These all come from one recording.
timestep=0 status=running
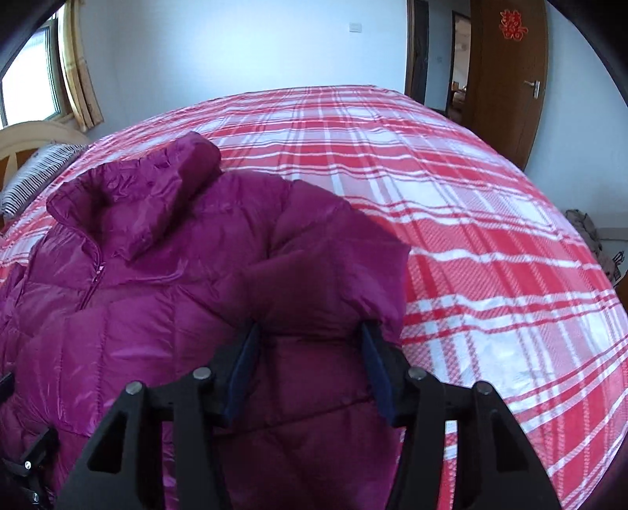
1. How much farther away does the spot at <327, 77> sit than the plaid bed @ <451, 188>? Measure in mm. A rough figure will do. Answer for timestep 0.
1084 millimetres
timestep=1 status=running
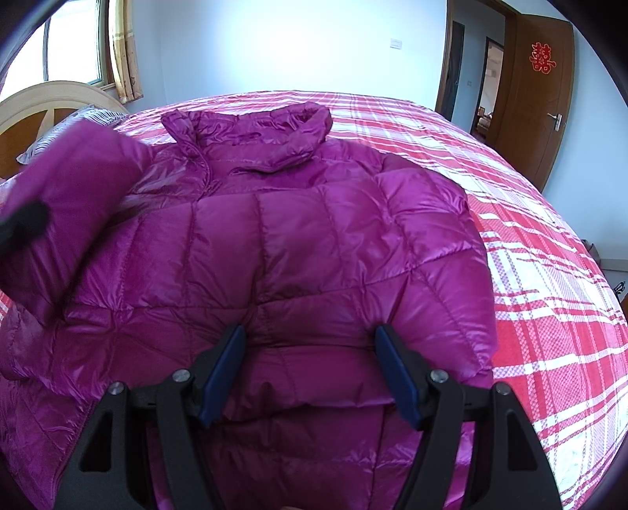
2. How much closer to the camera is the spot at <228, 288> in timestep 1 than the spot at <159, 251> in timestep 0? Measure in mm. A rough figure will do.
21 millimetres
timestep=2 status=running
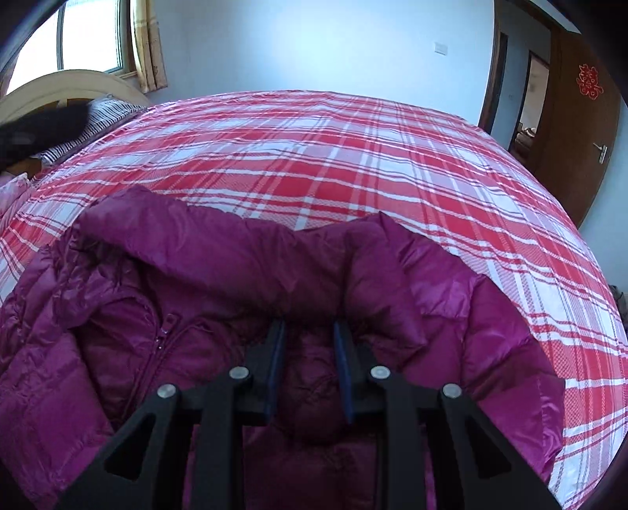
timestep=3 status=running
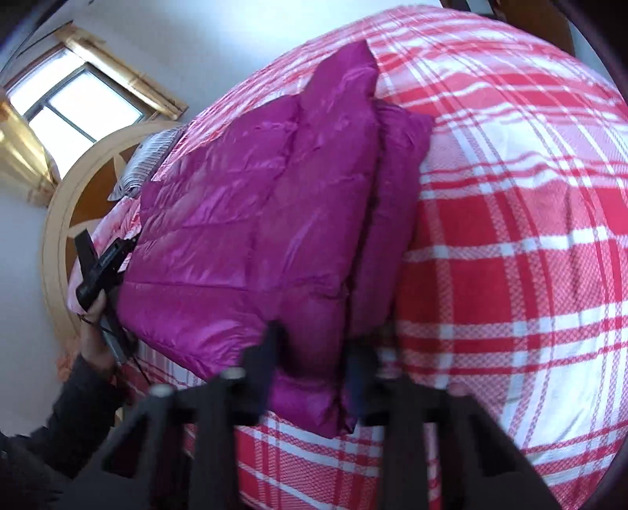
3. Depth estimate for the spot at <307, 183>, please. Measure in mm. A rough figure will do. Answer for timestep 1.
192 millimetres
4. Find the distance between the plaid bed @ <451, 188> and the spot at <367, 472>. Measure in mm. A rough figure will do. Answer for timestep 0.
253 millimetres
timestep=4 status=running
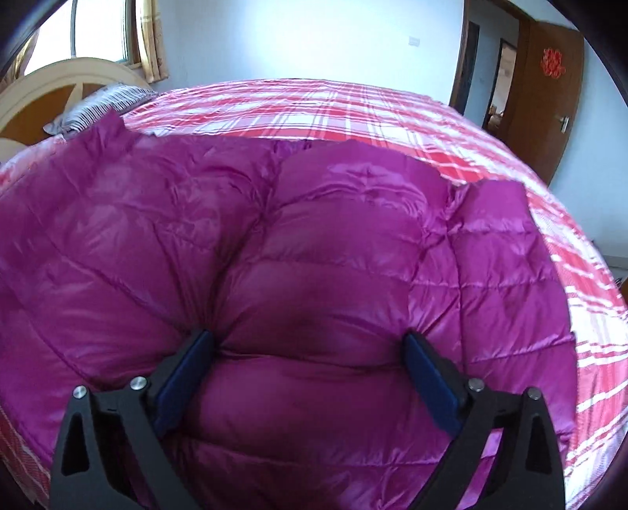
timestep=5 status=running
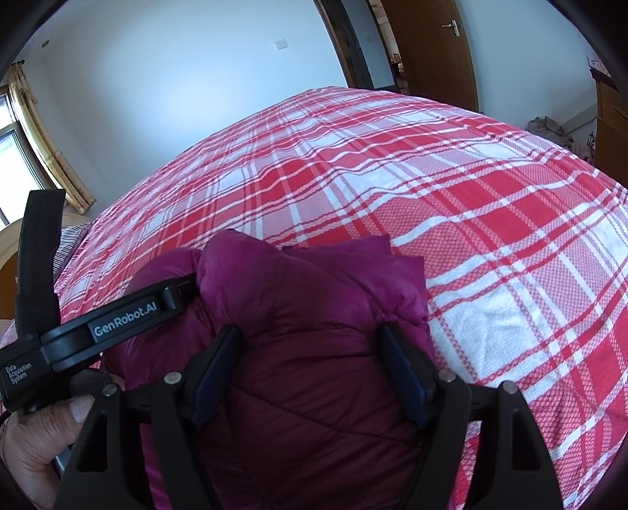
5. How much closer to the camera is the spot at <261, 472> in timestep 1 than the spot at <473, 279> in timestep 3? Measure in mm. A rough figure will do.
46 millimetres
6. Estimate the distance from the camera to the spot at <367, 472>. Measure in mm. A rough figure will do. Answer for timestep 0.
71 millimetres
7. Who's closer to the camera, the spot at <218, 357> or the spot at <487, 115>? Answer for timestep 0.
the spot at <218, 357>
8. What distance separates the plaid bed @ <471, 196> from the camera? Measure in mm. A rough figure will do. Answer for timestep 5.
169 millimetres
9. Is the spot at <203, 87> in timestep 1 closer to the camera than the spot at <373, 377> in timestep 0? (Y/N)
N
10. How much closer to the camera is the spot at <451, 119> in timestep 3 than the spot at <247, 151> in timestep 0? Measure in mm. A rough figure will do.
125 millimetres
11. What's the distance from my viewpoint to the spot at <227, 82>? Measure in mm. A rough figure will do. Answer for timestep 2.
1377 millimetres
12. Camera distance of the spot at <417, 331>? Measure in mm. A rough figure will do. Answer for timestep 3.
134 millimetres
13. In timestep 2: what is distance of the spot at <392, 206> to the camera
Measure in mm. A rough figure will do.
221 millimetres
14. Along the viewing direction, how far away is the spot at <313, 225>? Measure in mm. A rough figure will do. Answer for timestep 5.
228 millimetres
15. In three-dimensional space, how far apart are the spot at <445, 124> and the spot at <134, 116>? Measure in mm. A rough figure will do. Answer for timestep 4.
1089 millimetres
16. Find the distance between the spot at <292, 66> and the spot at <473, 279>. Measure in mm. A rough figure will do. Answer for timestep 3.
855 millimetres
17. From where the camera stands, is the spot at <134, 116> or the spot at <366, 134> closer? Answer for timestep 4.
the spot at <366, 134>
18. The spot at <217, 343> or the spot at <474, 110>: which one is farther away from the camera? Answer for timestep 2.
the spot at <474, 110>
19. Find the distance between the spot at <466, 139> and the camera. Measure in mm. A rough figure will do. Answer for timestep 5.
236 millimetres
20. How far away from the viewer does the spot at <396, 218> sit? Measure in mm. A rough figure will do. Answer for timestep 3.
140 millimetres
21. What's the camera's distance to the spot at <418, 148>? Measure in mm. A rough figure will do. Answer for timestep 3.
160 millimetres
